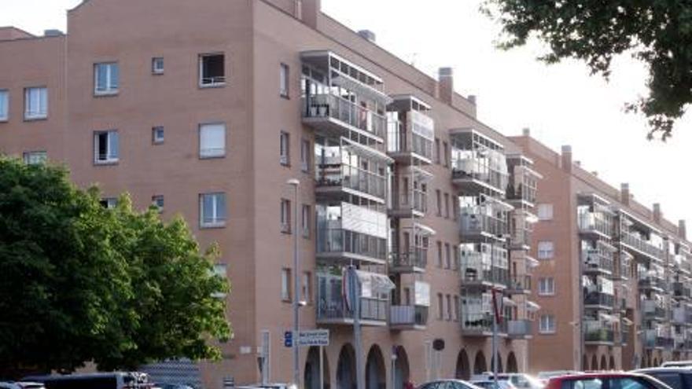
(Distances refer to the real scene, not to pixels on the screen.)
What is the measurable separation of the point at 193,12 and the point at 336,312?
13.5 m

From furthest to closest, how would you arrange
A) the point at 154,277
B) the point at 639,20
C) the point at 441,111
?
the point at 441,111
the point at 154,277
the point at 639,20

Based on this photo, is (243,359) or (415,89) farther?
(415,89)

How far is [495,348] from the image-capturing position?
38188mm

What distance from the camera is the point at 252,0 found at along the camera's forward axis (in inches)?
2185

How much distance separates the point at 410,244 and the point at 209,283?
24211mm

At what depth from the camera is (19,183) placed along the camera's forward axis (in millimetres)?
38938

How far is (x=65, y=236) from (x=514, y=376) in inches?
1032

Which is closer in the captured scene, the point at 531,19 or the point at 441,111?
the point at 531,19

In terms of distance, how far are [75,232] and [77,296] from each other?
170cm

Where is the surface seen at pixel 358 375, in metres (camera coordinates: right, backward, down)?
(0.21, -25.03, 3.13)

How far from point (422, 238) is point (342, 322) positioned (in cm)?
1392

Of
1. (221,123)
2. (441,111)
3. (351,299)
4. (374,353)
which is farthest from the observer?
(441,111)

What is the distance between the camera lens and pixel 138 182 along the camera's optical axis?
57.0 metres

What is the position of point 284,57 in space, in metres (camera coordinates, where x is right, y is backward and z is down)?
(-2.46, -57.59, -5.46)

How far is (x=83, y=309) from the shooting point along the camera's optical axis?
1496 inches

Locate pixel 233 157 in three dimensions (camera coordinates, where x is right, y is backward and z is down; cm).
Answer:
(-432, -5531, -142)

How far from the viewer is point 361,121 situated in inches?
2458

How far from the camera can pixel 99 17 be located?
57938 mm

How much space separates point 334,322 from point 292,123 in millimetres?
8369

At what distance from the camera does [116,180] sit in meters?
57.3

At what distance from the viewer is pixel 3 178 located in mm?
38625

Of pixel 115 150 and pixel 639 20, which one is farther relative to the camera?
pixel 115 150
